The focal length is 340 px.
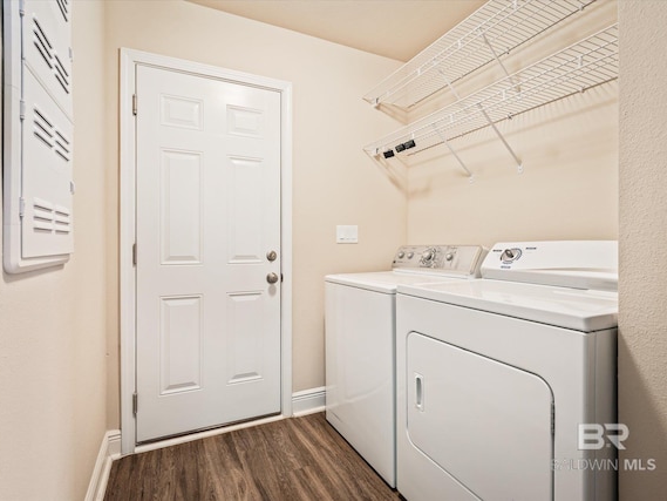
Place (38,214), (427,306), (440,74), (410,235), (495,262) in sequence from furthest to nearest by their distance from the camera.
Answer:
1. (410,235)
2. (440,74)
3. (495,262)
4. (427,306)
5. (38,214)

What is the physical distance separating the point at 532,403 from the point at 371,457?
3.27ft

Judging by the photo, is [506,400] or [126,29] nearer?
[506,400]

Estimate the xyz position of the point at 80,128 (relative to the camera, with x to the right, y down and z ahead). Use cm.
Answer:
(-95, -46, 124)

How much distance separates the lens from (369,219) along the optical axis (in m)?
2.48

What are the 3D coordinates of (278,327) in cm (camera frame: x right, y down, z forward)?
(-35, 49, 216)

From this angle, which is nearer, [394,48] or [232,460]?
[232,460]

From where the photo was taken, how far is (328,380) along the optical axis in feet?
6.88

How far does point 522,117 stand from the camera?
1.83 meters

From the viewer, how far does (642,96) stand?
33.6 inches

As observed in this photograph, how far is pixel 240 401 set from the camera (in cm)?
204

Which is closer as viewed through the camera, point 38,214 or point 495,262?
point 38,214

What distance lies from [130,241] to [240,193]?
2.15ft

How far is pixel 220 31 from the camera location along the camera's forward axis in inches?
77.9

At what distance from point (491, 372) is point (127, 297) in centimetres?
172

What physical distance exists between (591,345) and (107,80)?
2.28m

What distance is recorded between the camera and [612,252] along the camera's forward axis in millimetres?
1307

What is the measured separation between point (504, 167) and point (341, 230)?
104cm

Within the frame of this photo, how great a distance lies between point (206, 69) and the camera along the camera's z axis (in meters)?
1.92

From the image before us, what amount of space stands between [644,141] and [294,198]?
5.52ft

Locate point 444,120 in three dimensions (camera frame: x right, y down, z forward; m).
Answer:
(0.70, -0.83, 2.20)

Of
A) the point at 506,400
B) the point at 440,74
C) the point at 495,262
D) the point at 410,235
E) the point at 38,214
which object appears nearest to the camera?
the point at 38,214

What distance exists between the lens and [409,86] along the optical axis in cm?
235
